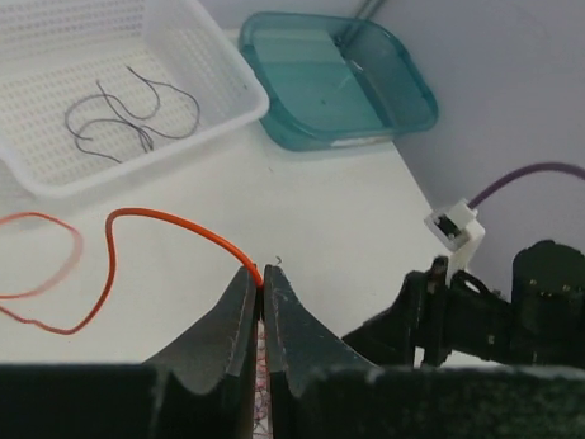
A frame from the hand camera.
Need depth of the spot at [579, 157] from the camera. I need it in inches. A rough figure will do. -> 30 inches
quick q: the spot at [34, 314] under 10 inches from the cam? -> Nope
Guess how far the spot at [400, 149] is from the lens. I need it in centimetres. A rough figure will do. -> 97 centimetres
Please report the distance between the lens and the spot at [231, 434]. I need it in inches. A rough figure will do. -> 2 inches
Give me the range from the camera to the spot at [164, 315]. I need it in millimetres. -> 580 millimetres
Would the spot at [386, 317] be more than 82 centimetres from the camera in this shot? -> Nope
